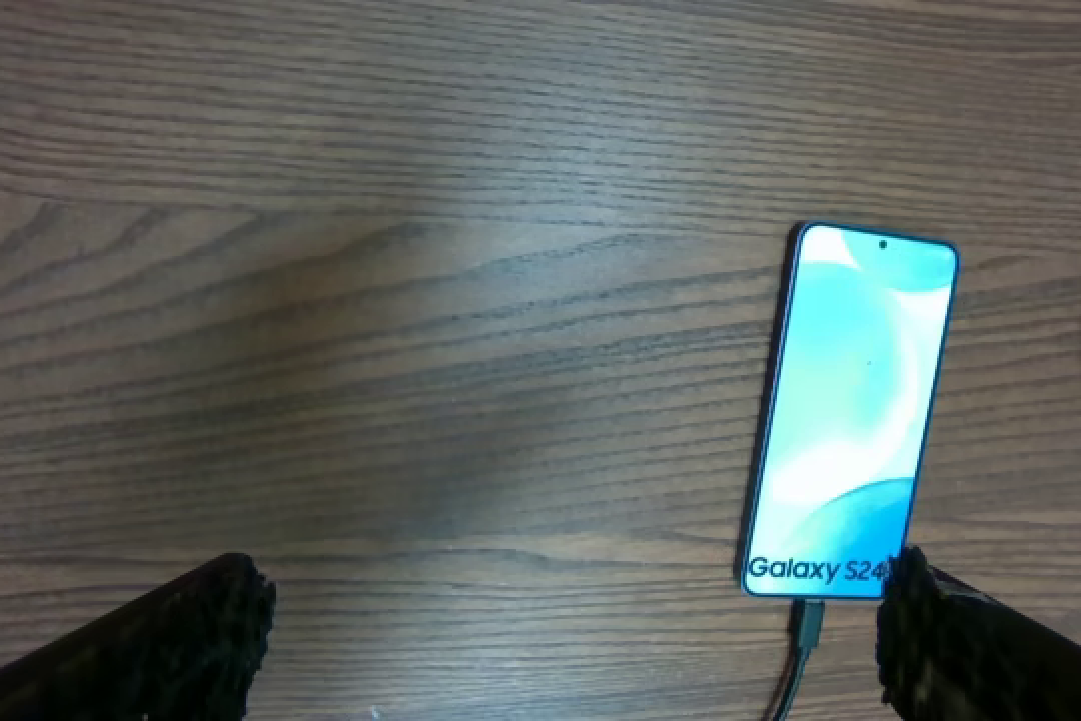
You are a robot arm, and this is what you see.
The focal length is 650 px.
The picture puts the phone at a depth of 26.6 cm.
